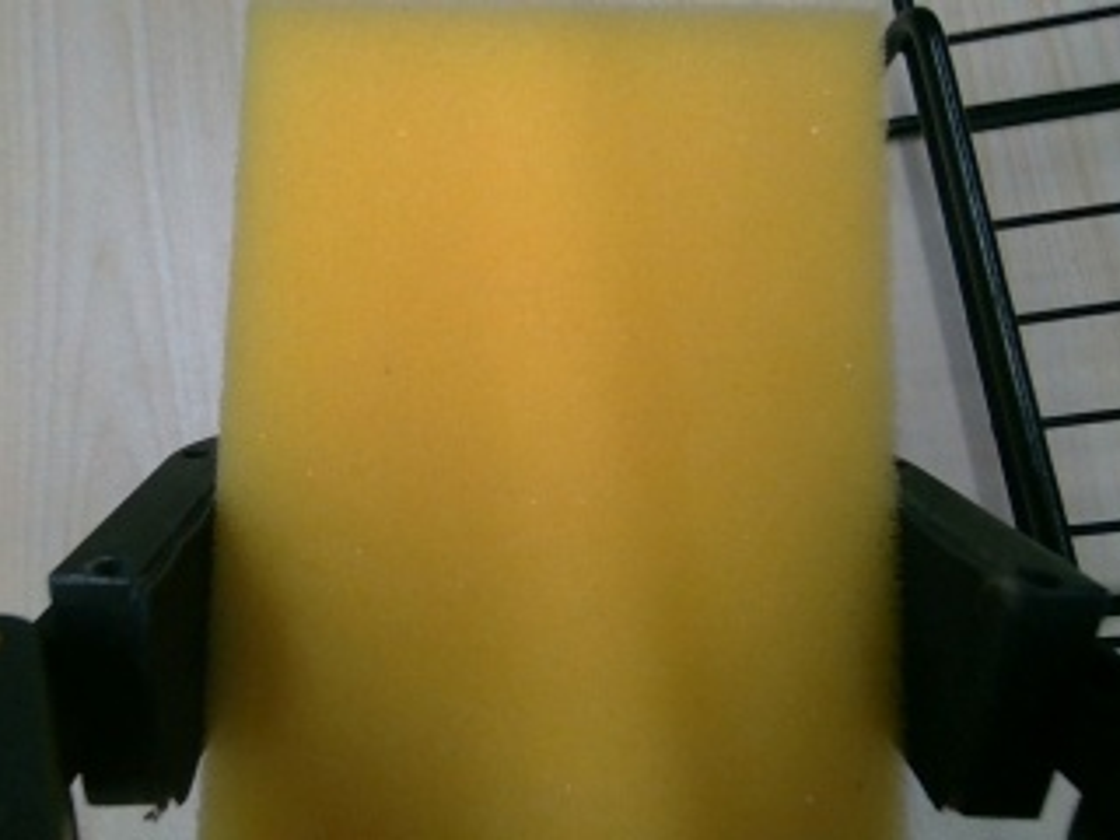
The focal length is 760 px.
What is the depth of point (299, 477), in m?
0.066
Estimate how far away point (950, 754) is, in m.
0.063
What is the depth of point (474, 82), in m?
0.068
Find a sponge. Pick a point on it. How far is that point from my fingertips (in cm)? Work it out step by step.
Where the fingertips would meet: at (513, 463), depth ≈ 11.2 cm
Sponge: at (554, 421), depth ≈ 6.5 cm
Forward = object depth - fingertip depth = 6.5 - 11.2 = -4.7 cm
Right of the fingertips ≈ 0.0 cm
Down from the fingertips ≈ -0.6 cm
Distance = √(forward² + right² + down²) = √((-4.7)² + 0.0² + (-0.6)²) = 4.7 cm
